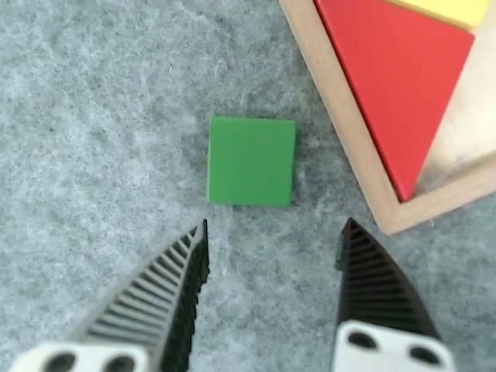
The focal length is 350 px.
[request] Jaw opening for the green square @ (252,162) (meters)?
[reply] 0.033 meters, roughly.
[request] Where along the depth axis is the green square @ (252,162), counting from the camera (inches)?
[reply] I'd estimate 5.2 inches.
